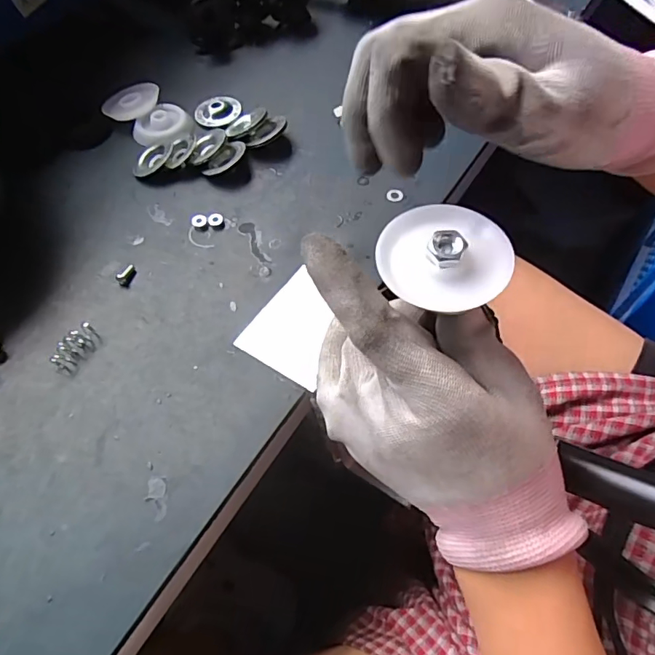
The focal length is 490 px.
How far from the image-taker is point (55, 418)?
0.928 ft

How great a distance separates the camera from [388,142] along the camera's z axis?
18.9 cm

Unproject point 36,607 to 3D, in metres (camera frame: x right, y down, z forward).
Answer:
(-0.138, 0.132, 0.233)

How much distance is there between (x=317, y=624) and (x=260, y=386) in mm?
476

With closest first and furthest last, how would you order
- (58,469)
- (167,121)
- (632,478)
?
(632,478), (58,469), (167,121)

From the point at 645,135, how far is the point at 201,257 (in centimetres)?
25.9

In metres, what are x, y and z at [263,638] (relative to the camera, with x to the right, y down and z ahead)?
(-0.073, 0.357, 0.566)

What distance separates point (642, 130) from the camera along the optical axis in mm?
191

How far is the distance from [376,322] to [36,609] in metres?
0.212

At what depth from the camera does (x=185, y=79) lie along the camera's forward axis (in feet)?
1.475

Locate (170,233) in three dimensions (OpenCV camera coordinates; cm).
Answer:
(-11.2, -6.7, 35.2)

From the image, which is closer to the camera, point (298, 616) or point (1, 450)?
point (1, 450)

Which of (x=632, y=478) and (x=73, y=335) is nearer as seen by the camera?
(x=632, y=478)

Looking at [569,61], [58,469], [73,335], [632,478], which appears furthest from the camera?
[73,335]

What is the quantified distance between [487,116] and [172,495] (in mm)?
228

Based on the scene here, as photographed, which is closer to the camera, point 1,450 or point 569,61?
point 569,61

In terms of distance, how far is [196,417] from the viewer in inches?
11.09

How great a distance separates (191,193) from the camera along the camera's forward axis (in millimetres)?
371

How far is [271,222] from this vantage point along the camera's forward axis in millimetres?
353

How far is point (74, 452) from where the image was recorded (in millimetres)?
273

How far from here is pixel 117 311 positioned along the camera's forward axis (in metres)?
0.320

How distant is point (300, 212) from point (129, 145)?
160mm

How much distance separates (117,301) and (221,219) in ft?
0.300
